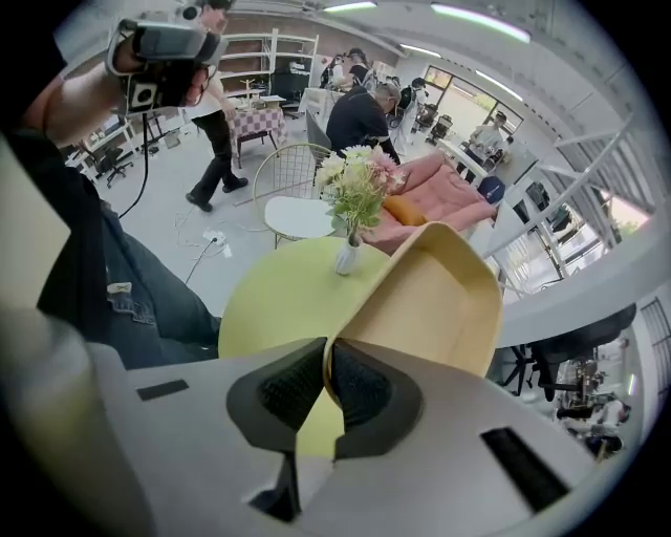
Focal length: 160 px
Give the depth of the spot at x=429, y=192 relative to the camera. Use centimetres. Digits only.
100.8
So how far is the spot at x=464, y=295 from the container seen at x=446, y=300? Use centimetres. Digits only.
2.8
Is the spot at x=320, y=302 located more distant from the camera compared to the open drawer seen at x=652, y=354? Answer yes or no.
not in view
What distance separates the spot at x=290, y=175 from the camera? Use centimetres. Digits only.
171.8
